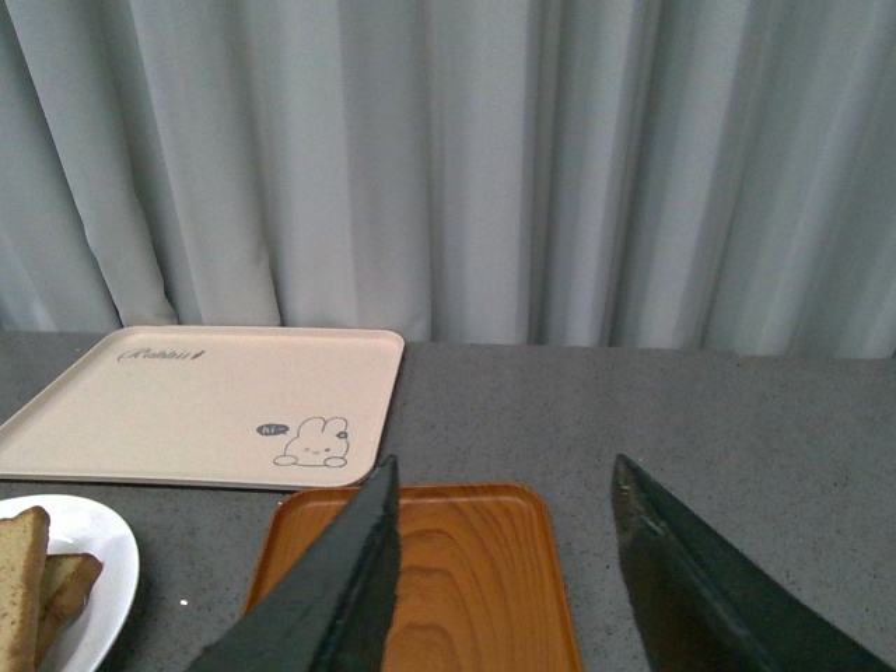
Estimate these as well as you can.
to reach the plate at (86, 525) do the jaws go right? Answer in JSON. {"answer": false}
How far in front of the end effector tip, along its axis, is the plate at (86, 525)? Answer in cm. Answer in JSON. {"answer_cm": 21.2}
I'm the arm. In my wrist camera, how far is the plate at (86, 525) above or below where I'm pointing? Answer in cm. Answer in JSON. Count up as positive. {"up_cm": -25.6}
